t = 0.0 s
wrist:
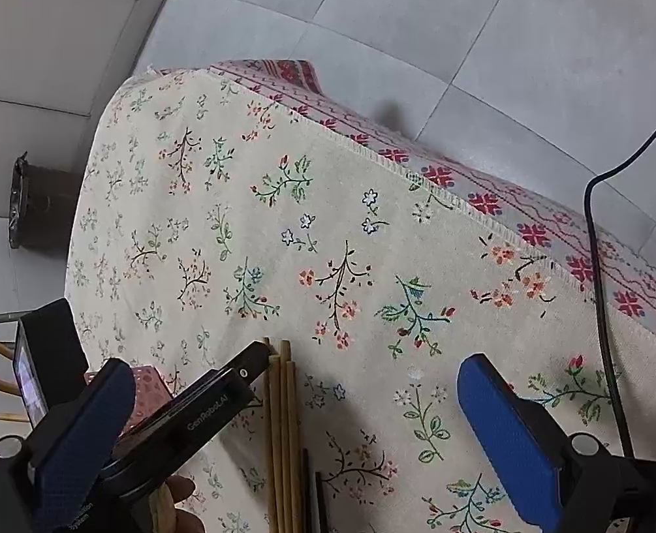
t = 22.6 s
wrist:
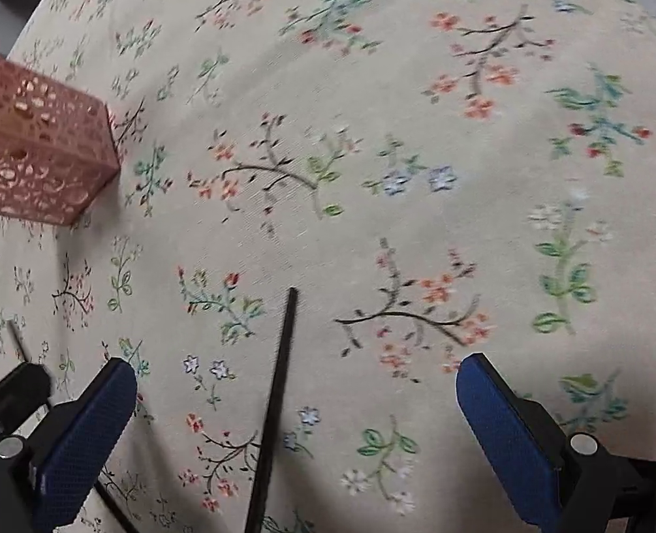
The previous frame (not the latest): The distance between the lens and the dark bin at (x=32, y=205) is 0.853 m.
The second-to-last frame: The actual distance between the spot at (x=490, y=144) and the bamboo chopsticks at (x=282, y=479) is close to 0.404 m.
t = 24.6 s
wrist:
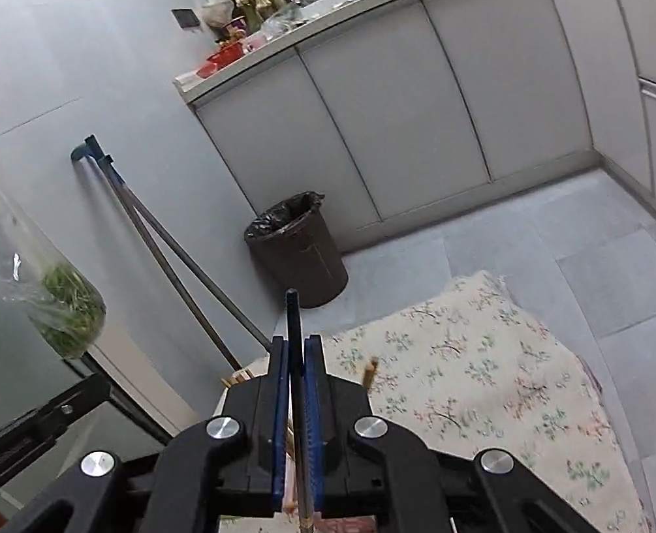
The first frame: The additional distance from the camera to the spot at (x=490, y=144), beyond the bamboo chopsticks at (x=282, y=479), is 0.178 m.
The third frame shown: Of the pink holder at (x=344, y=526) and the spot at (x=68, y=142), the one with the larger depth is the spot at (x=68, y=142).
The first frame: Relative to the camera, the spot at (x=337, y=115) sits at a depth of 0.247 m.
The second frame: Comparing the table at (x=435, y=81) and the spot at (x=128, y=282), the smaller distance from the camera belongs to the table at (x=435, y=81).
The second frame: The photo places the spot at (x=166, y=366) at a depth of 0.189 m.
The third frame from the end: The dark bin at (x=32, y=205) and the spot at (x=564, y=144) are 1.151 m apart.
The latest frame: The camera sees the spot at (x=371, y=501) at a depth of 0.066 m.
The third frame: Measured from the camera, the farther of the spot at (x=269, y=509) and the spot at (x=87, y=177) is the spot at (x=87, y=177).
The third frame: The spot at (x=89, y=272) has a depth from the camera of 0.691 m.
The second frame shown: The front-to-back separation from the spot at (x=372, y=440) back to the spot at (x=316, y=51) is 0.023 m.
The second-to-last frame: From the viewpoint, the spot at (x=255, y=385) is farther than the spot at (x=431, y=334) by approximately 0.026 m.
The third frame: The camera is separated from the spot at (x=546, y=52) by 0.965 m.
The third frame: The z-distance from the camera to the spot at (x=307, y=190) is 1.344 m.
